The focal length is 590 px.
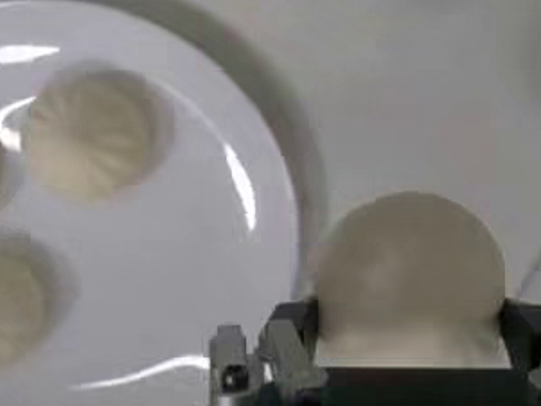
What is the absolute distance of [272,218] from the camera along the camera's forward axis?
45.7 cm

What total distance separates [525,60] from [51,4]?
0.351 meters

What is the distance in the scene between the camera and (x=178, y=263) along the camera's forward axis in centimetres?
47.1

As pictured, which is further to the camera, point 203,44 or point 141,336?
point 141,336

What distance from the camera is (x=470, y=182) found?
1.544ft

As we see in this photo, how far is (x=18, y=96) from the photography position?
0.436 m

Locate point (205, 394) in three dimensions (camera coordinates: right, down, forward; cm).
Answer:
(-4.8, 15.0, 48.8)

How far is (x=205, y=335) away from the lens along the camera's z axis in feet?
1.580

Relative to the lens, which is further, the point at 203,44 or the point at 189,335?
the point at 189,335

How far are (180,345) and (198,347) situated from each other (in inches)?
0.54

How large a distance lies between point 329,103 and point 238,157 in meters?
0.082

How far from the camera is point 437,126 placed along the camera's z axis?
46.0 centimetres

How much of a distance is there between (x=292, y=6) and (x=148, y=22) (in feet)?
0.340

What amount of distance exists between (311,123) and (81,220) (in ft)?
0.597

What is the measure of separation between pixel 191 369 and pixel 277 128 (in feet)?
0.656

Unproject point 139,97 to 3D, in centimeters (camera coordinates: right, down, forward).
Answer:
(-9.1, -7.5, 43.9)

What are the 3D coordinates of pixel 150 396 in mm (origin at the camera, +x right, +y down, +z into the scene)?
(-90, 149, 489)

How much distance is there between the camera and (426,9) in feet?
1.447

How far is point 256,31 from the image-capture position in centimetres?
44.1

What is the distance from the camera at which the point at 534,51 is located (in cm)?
45.0
